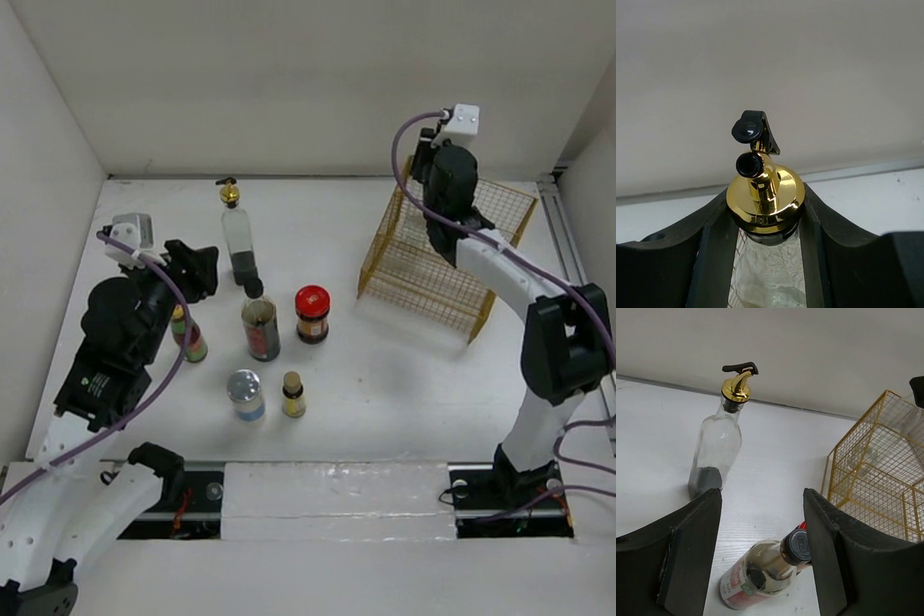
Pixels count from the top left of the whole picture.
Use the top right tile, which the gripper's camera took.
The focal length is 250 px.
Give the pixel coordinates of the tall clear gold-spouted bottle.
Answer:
[764, 192]

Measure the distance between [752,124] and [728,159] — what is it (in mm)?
374

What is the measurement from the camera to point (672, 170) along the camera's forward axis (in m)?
0.465

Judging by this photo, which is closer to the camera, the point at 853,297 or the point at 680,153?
the point at 853,297

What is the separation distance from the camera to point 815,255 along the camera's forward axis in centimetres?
7.8

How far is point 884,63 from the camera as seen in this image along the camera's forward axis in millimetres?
346

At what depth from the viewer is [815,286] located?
7.8 centimetres

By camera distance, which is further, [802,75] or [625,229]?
[625,229]

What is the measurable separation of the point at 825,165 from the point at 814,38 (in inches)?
10.11

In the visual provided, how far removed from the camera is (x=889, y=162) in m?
0.502

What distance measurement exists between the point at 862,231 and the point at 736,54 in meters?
0.290

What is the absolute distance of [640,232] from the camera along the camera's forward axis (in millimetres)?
442

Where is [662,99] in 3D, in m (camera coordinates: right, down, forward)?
(-0.148, -0.075, 0.356)

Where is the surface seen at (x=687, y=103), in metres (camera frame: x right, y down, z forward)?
(-0.117, -0.072, 0.363)

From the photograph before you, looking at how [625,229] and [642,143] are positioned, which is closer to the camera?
[642,143]

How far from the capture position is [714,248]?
0.084m

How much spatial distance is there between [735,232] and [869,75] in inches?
12.69

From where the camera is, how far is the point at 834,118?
1.352ft
